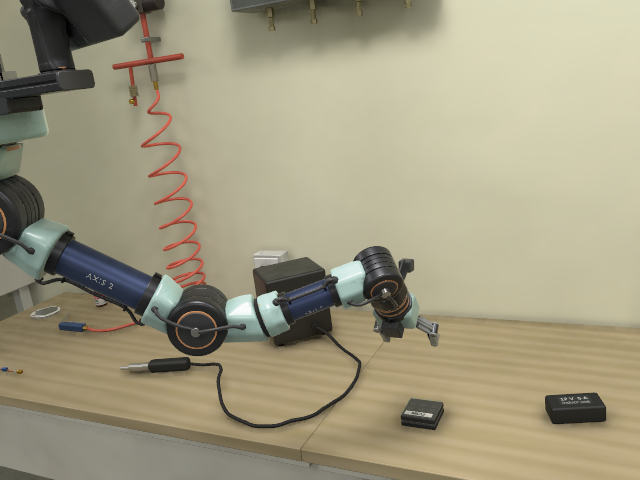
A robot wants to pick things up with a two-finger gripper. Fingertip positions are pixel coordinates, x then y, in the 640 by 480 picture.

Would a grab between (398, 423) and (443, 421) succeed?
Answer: Yes

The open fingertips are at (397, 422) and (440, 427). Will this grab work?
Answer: Yes

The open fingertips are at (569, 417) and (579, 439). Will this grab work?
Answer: No

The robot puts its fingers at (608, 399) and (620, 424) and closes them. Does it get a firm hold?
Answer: No

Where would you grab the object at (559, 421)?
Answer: [[543, 404], [576, 424]]

